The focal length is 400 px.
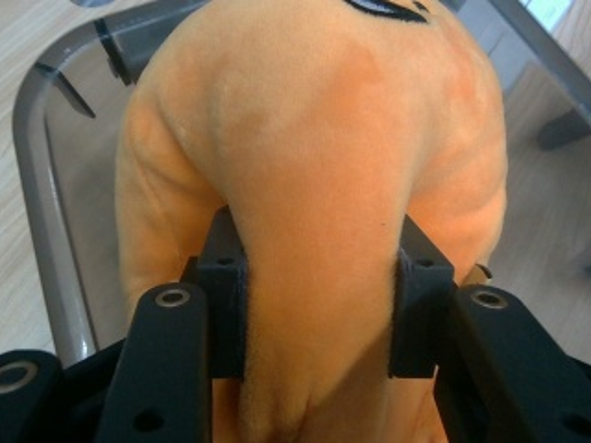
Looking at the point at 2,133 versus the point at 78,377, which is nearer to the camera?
the point at 78,377

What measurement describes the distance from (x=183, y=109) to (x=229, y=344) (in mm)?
53

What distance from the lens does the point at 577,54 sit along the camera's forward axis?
291mm

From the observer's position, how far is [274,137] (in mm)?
82

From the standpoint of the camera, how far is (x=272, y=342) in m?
0.08

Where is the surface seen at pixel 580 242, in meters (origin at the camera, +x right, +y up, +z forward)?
(0.166, -0.012, 0.244)

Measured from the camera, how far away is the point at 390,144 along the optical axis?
8.4 centimetres

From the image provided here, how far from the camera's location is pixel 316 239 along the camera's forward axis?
0.264ft

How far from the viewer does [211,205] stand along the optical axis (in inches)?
4.13

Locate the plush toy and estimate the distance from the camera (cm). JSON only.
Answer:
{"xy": [313, 139], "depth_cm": 8.2}

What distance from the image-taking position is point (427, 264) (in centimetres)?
8.1

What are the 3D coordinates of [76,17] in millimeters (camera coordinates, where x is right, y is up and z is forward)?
(-168, 156, 295)

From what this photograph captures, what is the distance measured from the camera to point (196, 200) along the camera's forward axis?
0.10 metres

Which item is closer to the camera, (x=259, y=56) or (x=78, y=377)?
(x=78, y=377)

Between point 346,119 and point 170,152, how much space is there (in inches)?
1.70

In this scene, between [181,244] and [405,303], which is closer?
[405,303]

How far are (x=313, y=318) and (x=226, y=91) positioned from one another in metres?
0.05

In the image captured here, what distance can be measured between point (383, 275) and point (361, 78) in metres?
0.04
